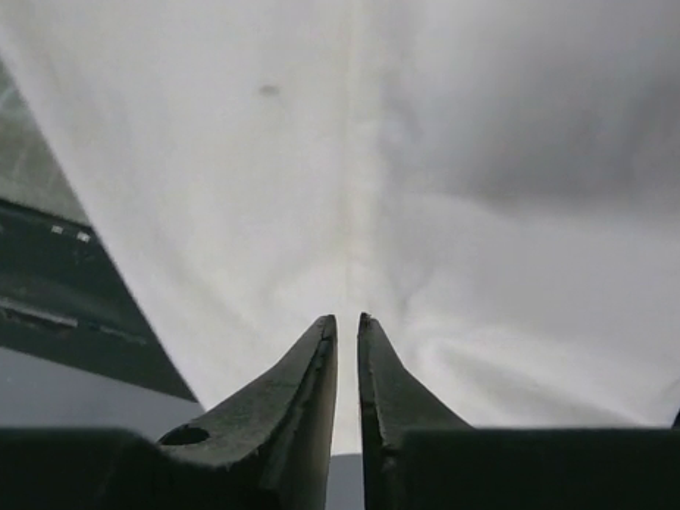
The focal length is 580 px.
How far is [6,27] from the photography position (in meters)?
0.173

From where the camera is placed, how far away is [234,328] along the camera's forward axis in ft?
0.846

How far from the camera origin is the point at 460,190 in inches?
7.12

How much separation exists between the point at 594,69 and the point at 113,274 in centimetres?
20.4

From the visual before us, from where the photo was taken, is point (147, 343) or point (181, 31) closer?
point (181, 31)

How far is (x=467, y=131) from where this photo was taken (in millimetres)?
164

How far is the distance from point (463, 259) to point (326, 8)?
0.096 m

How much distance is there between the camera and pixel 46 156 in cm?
21.1

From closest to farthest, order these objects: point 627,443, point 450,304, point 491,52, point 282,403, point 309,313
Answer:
1. point 627,443
2. point 282,403
3. point 491,52
4. point 450,304
5. point 309,313

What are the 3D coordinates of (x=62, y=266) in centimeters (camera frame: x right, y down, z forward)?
(-12.1, 0.5, 25.8)

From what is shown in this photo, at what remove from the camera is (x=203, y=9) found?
0.155 metres

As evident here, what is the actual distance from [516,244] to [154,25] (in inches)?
5.08

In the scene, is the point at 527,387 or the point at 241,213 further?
the point at 527,387

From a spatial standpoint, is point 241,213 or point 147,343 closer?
point 241,213

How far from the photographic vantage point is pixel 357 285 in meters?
0.218

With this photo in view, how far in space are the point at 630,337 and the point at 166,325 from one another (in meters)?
0.195

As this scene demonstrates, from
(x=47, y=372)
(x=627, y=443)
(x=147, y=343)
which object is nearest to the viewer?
(x=627, y=443)

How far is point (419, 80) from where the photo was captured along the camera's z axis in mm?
156

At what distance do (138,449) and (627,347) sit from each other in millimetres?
215

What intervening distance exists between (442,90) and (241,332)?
14.7 centimetres

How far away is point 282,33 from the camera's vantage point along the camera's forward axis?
155 millimetres

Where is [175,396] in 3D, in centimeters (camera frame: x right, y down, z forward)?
(-9.2, 7.9, 32.8)

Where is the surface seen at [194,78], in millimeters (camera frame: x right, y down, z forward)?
(-43, -52, 172)
